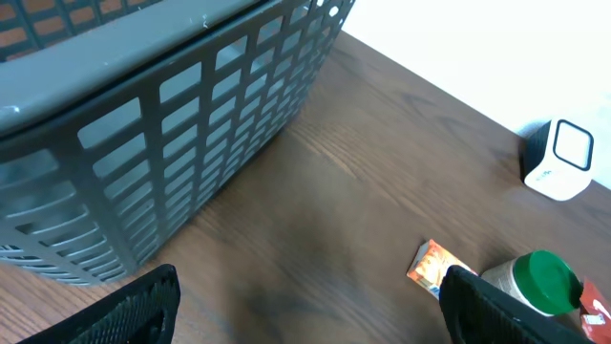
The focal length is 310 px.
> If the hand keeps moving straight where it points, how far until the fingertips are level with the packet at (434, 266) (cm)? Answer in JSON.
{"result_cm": 21}
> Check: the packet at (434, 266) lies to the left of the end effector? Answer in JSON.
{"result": false}
